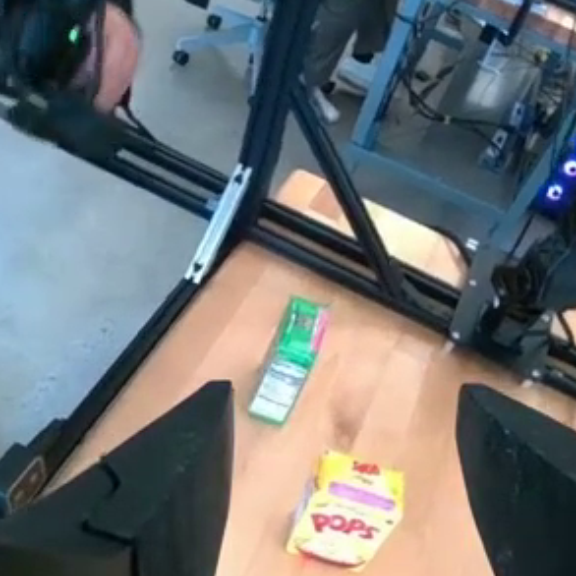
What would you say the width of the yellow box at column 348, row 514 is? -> 7.5 cm
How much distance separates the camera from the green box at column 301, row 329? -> 60.1 cm
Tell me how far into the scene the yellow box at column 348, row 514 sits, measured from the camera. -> 51.8 cm
